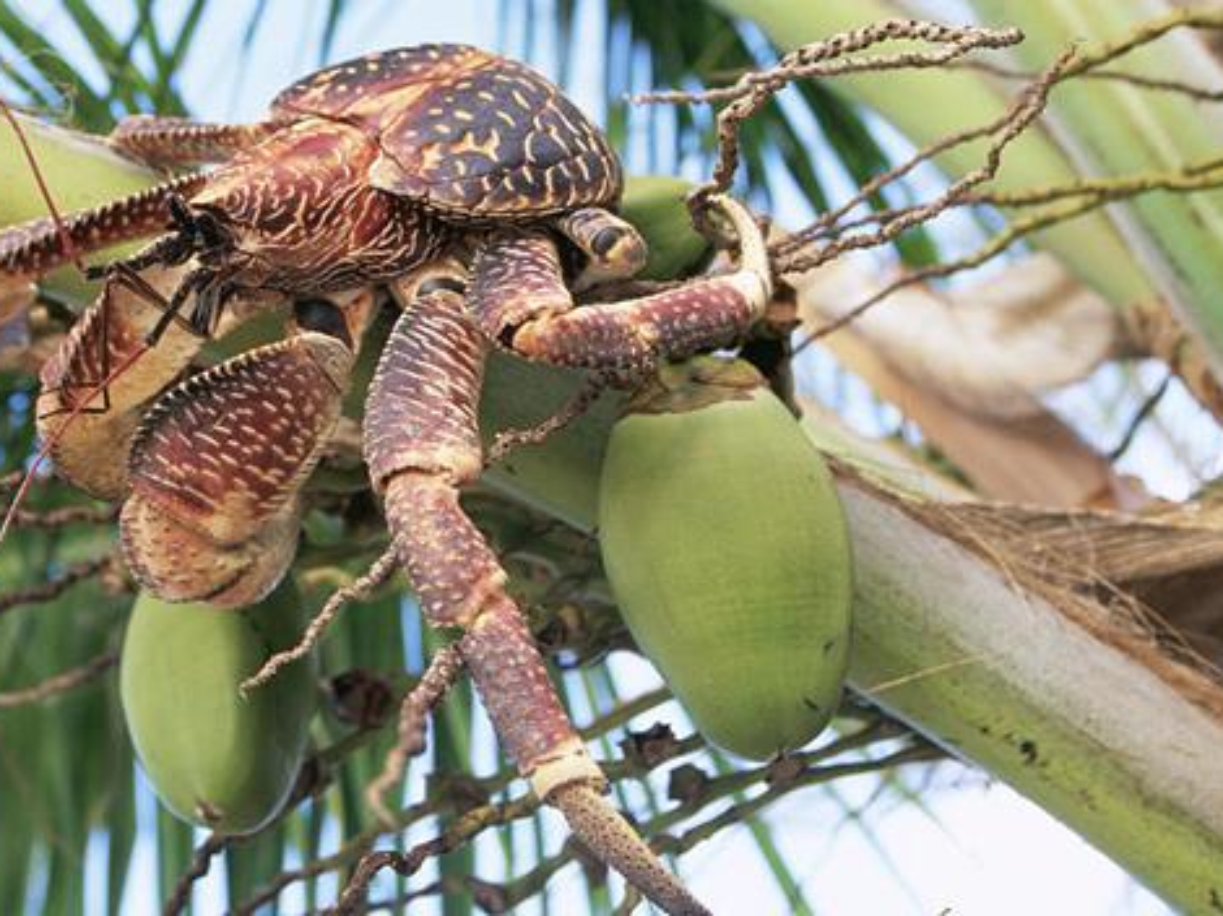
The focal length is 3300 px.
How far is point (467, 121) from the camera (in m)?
1.31
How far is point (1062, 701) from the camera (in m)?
1.44
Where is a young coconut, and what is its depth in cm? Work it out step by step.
Location: (729, 558)
Opposite edges: (677, 365), (776, 755)
Apparent span = sqrt((776 - 677)**2 + (755 - 365)**2) = 402 px
True span ~ 16.0 cm
Depth = focal length * true span / apparent span = 3300 * 16.0 / 402 = 131.3 cm
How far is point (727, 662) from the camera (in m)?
1.30
